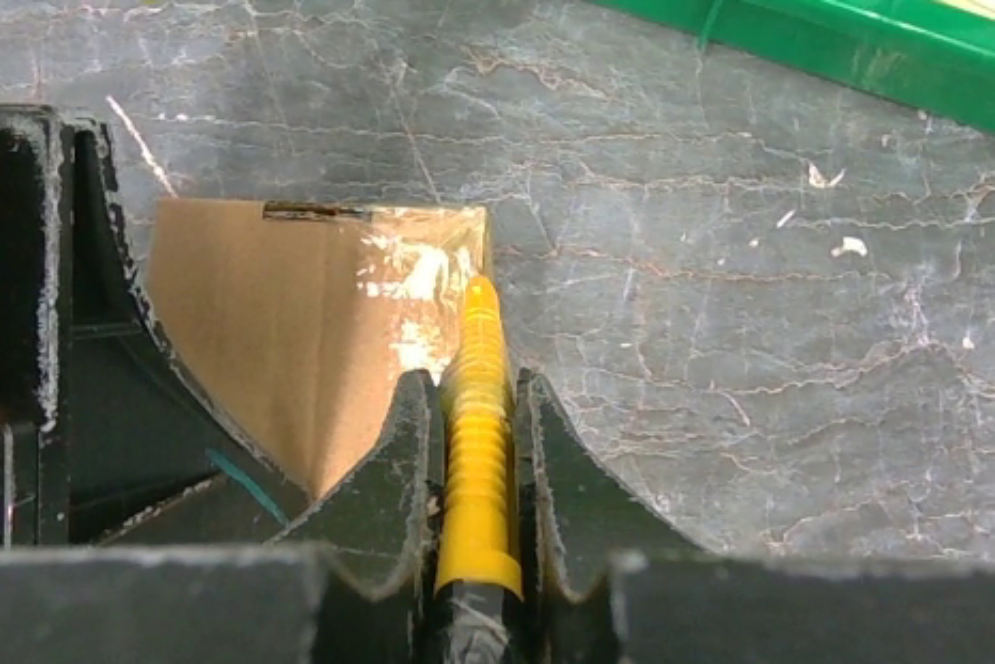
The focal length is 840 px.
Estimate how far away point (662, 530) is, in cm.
8.5
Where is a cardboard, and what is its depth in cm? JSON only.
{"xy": [297, 310], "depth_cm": 22.0}
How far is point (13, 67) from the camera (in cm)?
29.2
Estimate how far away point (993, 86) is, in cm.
24.2
